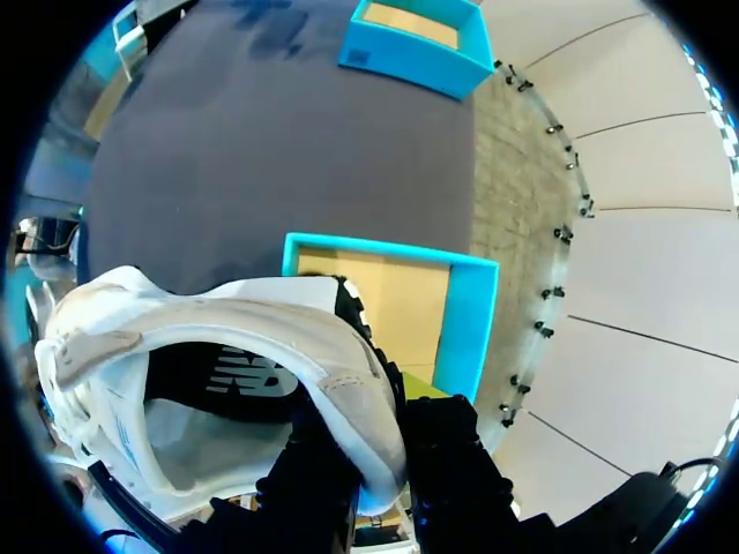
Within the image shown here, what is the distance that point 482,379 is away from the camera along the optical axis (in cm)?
155.0

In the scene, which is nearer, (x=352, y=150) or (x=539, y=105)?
(x=352, y=150)

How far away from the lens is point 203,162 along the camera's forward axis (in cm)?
31.3

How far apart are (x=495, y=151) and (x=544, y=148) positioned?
0.70 m

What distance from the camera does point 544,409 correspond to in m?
1.38

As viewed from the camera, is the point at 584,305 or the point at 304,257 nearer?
the point at 304,257

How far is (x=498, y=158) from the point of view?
1408 millimetres

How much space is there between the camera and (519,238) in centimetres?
151.0

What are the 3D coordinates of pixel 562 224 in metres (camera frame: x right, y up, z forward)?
(1.548, 0.521, 1.671)

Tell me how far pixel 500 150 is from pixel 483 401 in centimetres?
185.3

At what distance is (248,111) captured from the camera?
324mm

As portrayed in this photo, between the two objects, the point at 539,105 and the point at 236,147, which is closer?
the point at 236,147

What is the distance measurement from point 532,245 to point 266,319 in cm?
189.3

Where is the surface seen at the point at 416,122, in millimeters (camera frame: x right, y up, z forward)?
(63, 335, 424)

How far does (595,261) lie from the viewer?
1359 millimetres

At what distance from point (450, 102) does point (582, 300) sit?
1739 mm

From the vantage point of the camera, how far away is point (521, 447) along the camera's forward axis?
4.589 ft
